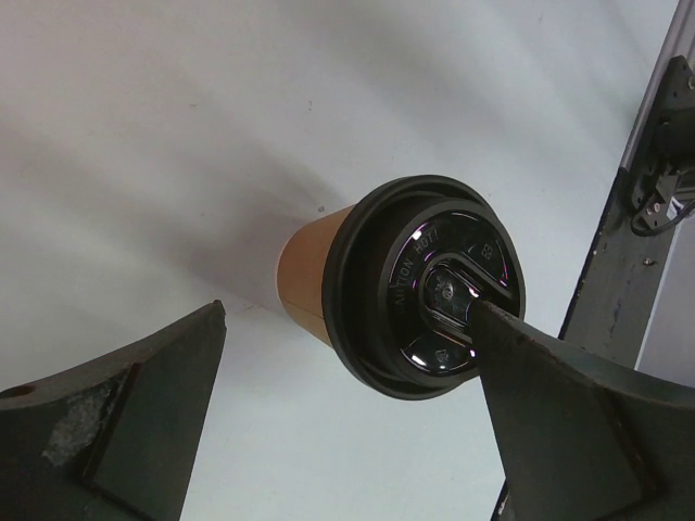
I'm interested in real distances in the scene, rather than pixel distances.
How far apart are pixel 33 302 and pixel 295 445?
0.485 ft

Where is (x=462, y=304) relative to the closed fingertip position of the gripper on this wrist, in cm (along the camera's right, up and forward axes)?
(4.4, 0.2, 1.1)

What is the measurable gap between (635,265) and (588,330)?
0.101 m

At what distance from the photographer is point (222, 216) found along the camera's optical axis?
217 millimetres

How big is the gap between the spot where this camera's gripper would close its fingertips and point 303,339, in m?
0.098

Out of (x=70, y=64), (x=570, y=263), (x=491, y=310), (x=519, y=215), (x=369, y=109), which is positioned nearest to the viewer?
(x=491, y=310)

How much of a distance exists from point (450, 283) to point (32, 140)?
7.16 inches

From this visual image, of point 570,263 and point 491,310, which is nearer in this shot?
point 491,310

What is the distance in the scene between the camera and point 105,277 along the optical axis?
0.625ft

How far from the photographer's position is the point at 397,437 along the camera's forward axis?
0.275 meters

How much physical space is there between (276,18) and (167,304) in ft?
0.537

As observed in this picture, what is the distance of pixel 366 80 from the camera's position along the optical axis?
262mm

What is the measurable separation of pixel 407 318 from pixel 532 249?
0.236 metres

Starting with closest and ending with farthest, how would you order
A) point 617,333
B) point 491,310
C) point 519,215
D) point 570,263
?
1. point 491,310
2. point 519,215
3. point 570,263
4. point 617,333

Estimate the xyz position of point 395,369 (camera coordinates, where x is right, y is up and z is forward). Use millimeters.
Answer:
(16, -37, 149)

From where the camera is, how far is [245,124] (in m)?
0.223

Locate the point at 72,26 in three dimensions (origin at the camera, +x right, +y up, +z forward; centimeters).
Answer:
(-12.2, 10.4, 18.4)

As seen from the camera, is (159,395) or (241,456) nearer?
(159,395)

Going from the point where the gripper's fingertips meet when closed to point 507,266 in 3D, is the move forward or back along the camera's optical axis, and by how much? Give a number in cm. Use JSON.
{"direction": "forward", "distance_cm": 2.1}

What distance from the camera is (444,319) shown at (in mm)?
155

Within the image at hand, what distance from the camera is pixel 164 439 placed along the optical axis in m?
0.102

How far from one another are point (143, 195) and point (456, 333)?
0.154m

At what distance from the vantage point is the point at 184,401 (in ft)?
0.374

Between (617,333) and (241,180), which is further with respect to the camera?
(617,333)

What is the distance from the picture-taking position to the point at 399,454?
0.275 m

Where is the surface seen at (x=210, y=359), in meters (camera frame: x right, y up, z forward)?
(-0.045, -0.031, 0.135)

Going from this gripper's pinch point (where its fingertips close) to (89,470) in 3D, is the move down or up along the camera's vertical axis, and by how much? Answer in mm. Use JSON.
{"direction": "down", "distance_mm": 18}
